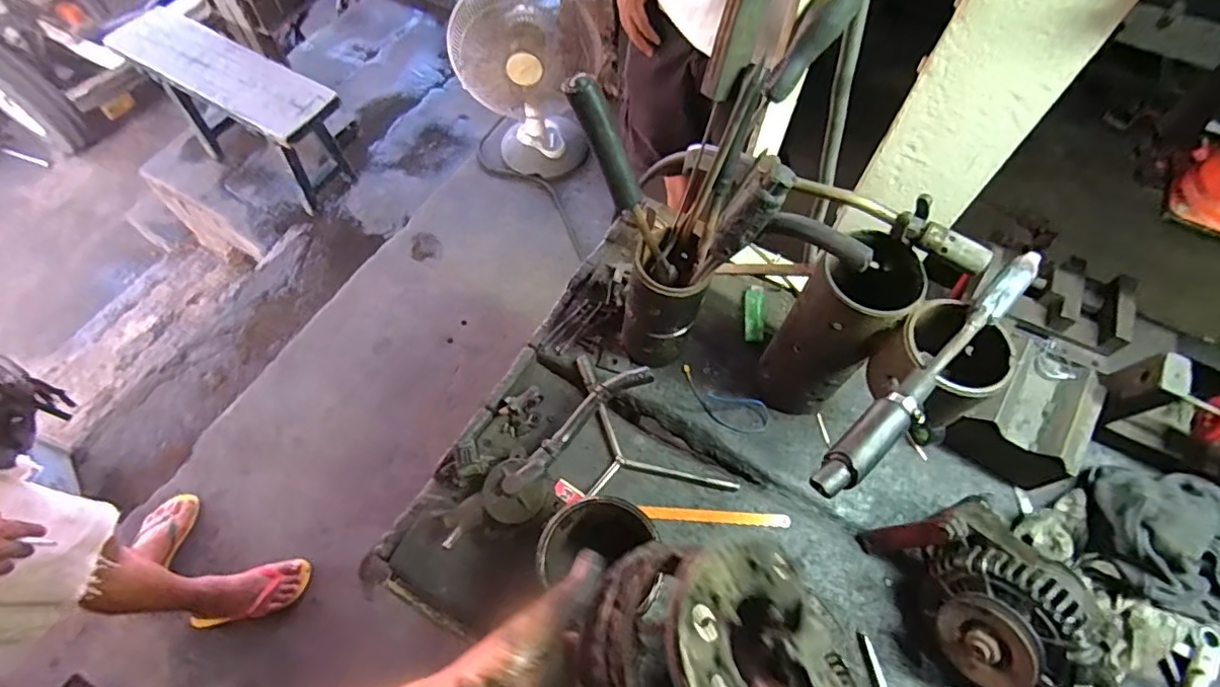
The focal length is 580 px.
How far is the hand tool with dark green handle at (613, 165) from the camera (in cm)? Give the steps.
Endpoints: (577, 74), (670, 283)
True span: about 20.9 cm
Span in the image = sqrt((670 - 577)^2 + (283 - 74)^2) = 229 px
Distance = focal length * true span / span in the image = 580 * 20.9 / 229 = 52.9 cm
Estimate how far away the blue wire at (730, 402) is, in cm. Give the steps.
Endpoints: (682, 373), (769, 418)
True span: about 11.3 cm
Span in the image = sqrt((769 - 682)^2 + (418 - 373)^2) = 98 px
Distance = focal length * true span / span in the image = 580 * 11.3 / 98 = 66.9 cm
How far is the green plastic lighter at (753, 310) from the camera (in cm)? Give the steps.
Endpoints: (754, 285), (753, 343)
True span: about 7.3 cm
Span in the image = sqrt((754 - 753)^2 + (343 - 285)^2) = 58 px
Distance = focal length * true span / span in the image = 580 * 7.3 / 58 = 73.0 cm
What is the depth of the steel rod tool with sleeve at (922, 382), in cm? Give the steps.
Endpoints: (1042, 254), (817, 493)
True span: about 25.2 cm
Span in the image = sqrt((1042 - 817)^2 + (493 - 254)^2) = 328 px
Distance = focal length * true span / span in the image = 580 * 25.2 / 328 = 44.6 cm
